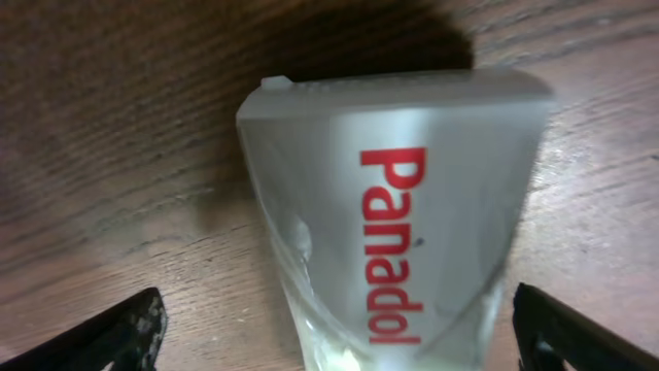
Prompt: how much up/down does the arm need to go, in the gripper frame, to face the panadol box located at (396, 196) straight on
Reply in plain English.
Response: That's 4.2 cm up, gripper frame.

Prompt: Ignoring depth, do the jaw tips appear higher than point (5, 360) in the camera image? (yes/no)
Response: Yes.

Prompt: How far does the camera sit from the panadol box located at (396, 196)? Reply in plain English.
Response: Around 6.5 cm.

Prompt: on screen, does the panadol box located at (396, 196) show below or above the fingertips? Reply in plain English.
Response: In the photo, the panadol box located at (396, 196) is above the fingertips.

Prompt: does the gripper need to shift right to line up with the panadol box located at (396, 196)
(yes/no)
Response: Yes

